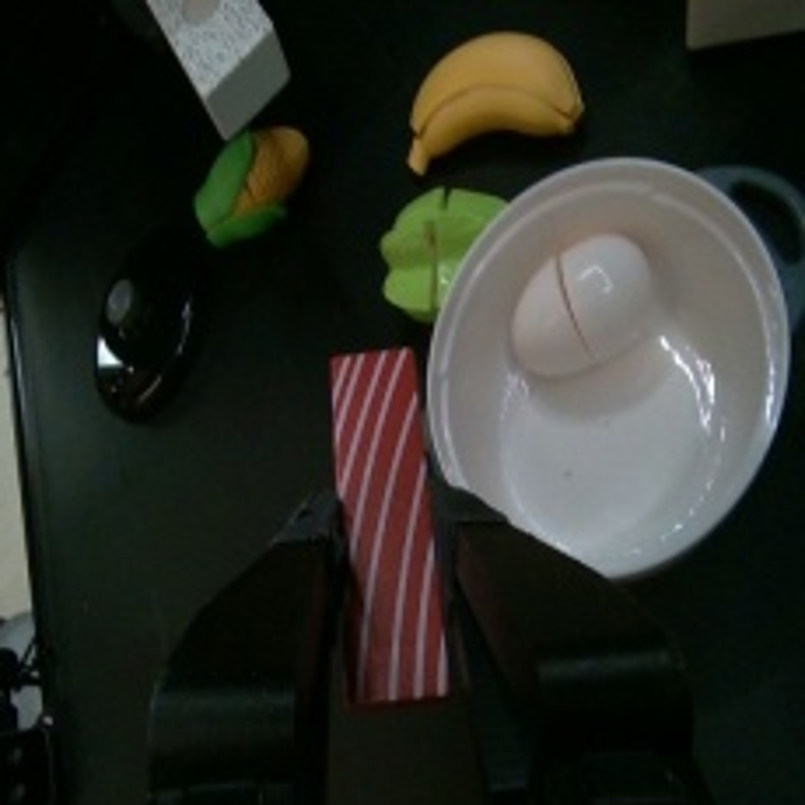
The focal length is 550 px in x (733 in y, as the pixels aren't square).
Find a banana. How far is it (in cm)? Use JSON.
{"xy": [491, 89], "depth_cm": 27.2}
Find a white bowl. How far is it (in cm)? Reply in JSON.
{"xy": [649, 425], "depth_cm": 21.7}
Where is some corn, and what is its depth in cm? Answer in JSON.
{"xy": [253, 180], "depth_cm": 34.6}
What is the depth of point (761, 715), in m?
0.184
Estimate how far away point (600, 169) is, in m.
0.202
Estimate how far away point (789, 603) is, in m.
0.188
